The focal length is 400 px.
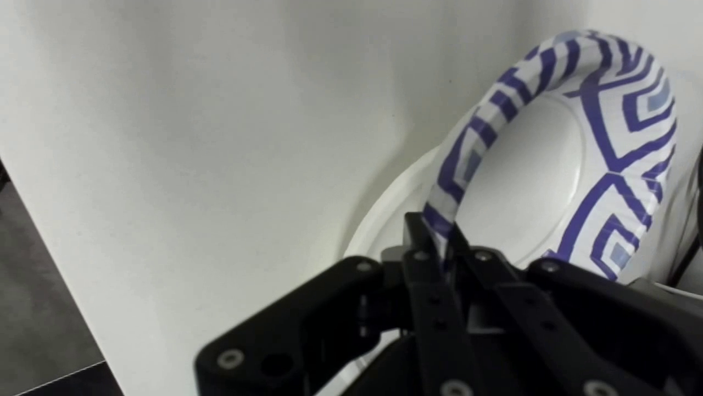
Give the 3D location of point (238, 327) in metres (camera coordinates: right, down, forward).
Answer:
(-0.027, 0.030, 0.095)

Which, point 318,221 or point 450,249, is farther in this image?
point 318,221

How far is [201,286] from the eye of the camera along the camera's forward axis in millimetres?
211

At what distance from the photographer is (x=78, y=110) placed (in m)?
0.160

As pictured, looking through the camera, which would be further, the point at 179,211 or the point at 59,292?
the point at 59,292

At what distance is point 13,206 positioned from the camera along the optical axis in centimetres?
87.8

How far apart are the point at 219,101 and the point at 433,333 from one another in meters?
0.146

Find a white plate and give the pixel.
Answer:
[549, 154]

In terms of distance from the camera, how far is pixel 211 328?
224 millimetres

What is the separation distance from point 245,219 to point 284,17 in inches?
3.95

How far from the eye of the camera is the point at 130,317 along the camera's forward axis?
0.199 meters

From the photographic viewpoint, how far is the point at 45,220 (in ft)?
0.548

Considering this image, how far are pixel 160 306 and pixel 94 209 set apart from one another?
60mm

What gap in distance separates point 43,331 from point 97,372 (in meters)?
0.190

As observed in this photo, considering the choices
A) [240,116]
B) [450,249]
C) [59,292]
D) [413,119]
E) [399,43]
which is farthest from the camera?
[59,292]

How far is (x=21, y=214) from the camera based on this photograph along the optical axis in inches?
35.03

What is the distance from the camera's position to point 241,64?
184mm

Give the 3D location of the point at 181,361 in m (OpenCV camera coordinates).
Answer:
(-0.095, 0.089, 0.222)
